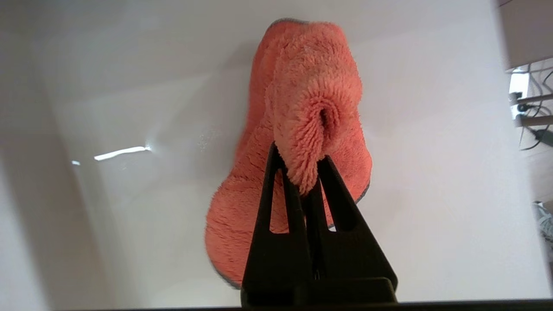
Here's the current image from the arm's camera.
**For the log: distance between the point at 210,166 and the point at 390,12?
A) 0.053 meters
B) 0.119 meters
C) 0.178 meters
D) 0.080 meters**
C

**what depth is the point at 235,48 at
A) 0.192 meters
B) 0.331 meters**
A

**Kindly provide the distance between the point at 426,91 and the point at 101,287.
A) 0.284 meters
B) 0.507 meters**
A

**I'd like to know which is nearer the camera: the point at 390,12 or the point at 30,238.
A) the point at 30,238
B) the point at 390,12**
A

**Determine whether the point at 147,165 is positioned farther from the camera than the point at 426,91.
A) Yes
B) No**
B

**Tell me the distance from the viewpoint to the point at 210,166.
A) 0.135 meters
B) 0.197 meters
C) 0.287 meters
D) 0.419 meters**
B

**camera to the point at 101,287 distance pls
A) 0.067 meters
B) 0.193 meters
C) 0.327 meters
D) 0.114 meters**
B

